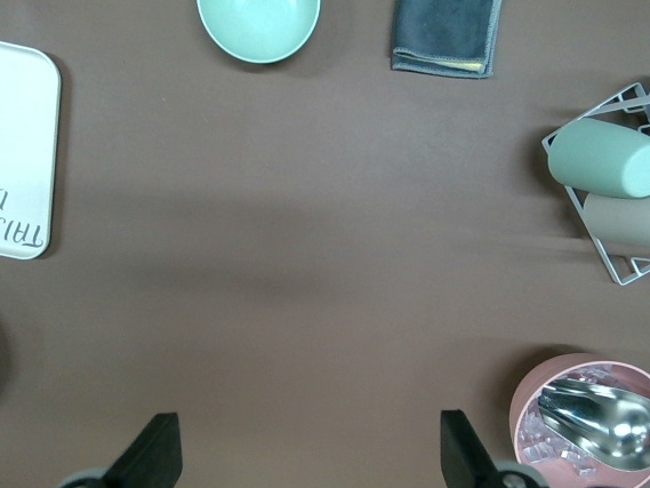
**Question:** How far does pixel <205, 34> lie from the point of view of this shot, in cm? Just the number.
**Answer:** 54.9

**Question:** Estimate how far from the lens pixel <230, 260> is. I need it in cm. Just the number.
**Answer:** 59.4

**Question:** What depth would a depth sensor at the camera report for pixel <418, 361>, in cm? Just the number.
**Answer:** 60.8

**Question:** quick q: pixel <428, 94> under 25 cm from the cam?
**Answer:** no

**Question:** What's the camera's distance to pixel <428, 353>, in cm? Just the number.
**Answer:** 60.6

**Question:** Estimate the distance between the camera and pixel <269, 353>. I need it in cm. Just the number.
**Answer:** 61.5

**Question:** Let me know the depth of pixel <72, 73>. I need it in cm. Just the number.
**Answer:** 56.2

